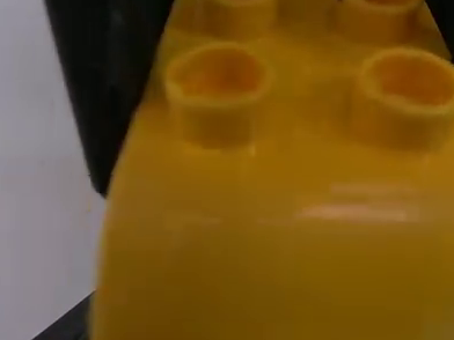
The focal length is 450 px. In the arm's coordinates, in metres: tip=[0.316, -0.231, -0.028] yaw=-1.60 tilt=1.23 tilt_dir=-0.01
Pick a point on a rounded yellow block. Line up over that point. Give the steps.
Rounded yellow block: pixel (310, 294)
Going straight down, the gripper lands at: (287, 287)
Gap right in the picture ≈ 0.004 m
Gap up in the picture ≈ -0.027 m
Picture right, in the arm's axes = (cos(yaw), sin(yaw)) = (cos(-1.60), sin(-1.60)) = (-0.029, -1.000)
Picture up, in the arm's axes = (-sin(yaw), cos(yaw)) = (1.000, -0.029)
Move = gap right * picture right + gap up * picture up = 0.004 * (-0.029, -1.000) + (-0.027) * (1.000, -0.029) = (-0.027, -0.003) m
New position = tip + move = (0.316, -0.231) + (-0.027, -0.003) = (0.289, -0.234) m
Length of the move = sqrt((-0.027)^2 + (-0.003)^2) = 0.027 m
Lined up before moving (within 0.02 m)? 0.027 >= 0.02, so no
